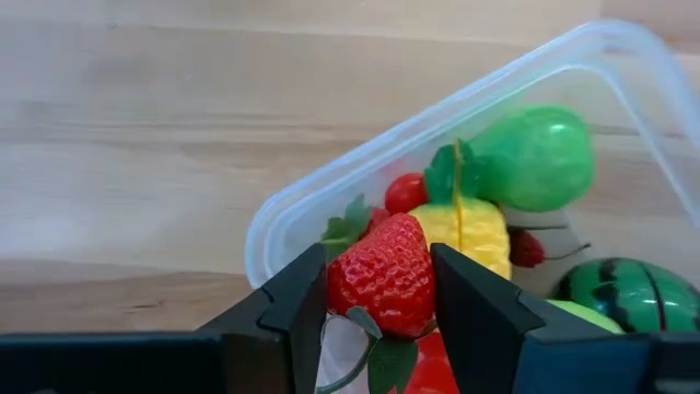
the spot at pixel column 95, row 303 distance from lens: 8.5 in.
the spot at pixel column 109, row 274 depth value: 8.5 in.
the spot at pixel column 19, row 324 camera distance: 8.6 in.
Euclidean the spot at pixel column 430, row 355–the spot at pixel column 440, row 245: 2.3 in.
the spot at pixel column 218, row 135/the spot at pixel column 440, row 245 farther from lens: The spot at pixel column 218, row 135.
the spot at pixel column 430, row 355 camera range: 5.5 in.
